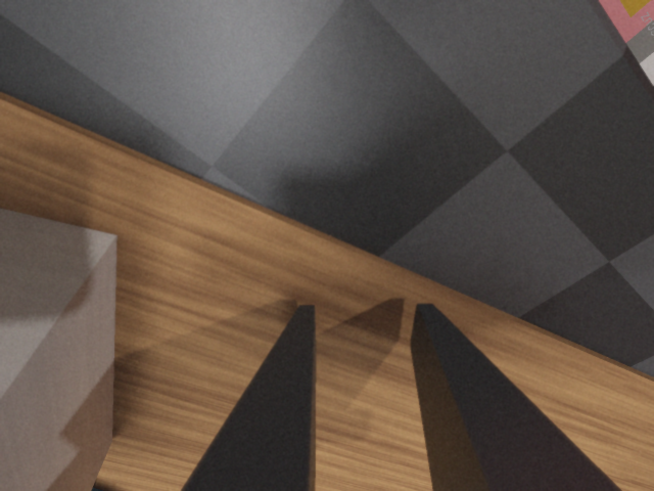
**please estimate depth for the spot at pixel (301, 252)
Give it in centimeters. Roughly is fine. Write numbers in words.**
Ten centimetres

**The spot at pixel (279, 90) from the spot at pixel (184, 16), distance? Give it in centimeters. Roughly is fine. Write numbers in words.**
Two centimetres

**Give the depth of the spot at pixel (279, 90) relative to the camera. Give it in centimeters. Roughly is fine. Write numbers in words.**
Eight centimetres

